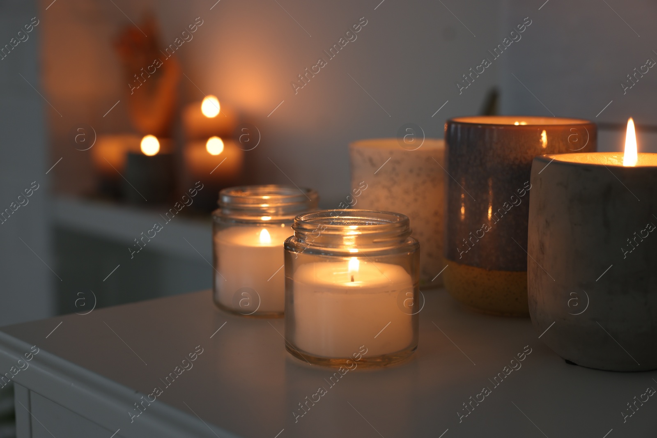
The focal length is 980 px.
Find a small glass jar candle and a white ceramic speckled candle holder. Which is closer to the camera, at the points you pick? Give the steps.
Small glass jar candle: at (351, 288), depth ~ 43.9 cm
White ceramic speckled candle holder: at (404, 191), depth ~ 54.6 cm
Compare the depths: 43.9 < 54.6
Closer to the camera: small glass jar candle
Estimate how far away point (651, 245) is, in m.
0.421
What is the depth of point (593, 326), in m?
0.432
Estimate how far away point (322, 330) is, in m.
0.442
